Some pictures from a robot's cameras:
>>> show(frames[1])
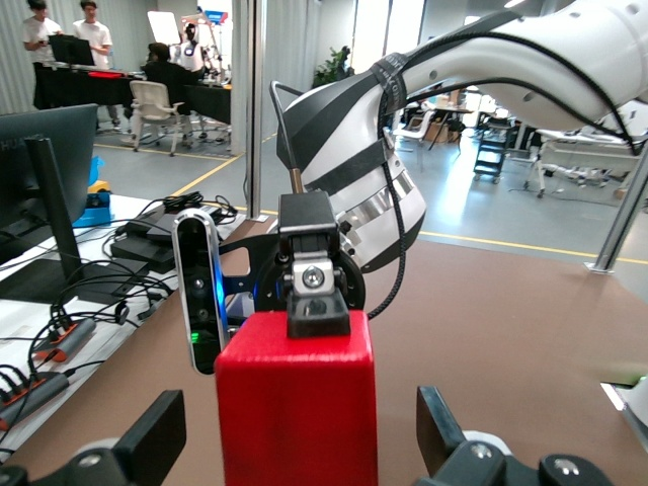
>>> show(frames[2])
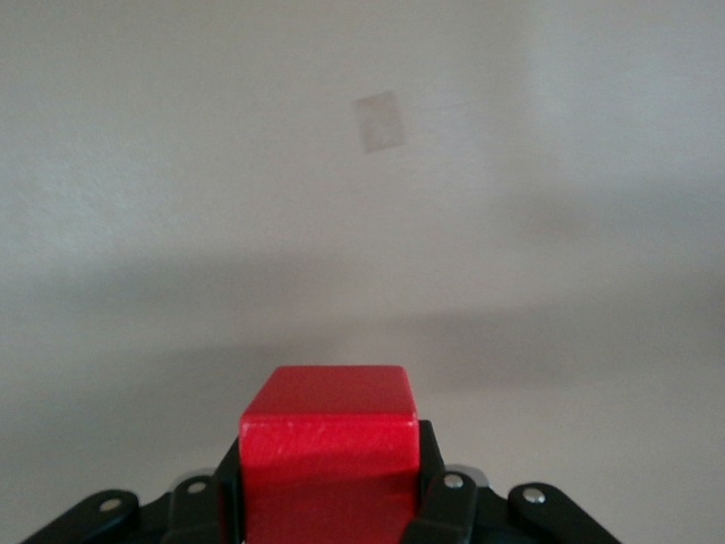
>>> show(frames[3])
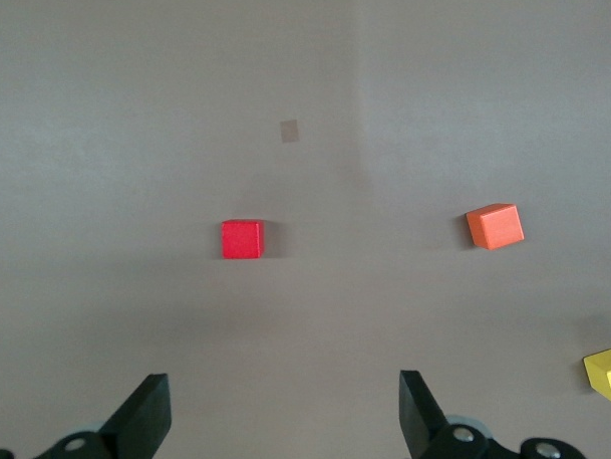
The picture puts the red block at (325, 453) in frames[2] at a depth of 0.12 m.
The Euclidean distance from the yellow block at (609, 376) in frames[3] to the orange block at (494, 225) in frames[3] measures 0.27 m.
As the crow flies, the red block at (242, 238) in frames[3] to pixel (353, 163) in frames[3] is 0.19 m.
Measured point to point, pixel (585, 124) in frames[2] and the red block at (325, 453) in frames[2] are 0.23 m apart.
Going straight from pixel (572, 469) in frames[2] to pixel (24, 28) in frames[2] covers 0.40 m.
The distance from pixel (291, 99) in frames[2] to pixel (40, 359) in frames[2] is 0.21 m.
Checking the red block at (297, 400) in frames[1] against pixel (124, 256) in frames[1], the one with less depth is the red block at (297, 400) in frames[1].
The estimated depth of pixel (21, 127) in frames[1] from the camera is 0.77 m.
